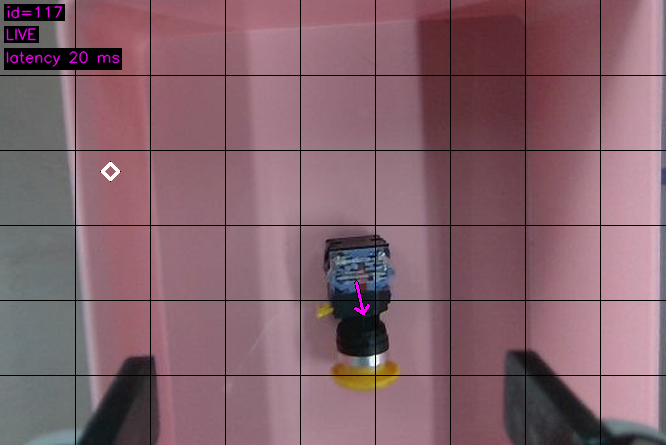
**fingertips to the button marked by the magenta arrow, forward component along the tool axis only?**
14.3 cm

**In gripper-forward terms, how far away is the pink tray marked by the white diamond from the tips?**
10.8 cm

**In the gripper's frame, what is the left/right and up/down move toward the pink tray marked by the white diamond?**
Left 9.3 cm / up 4.2 cm

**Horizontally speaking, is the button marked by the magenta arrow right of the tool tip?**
Yes

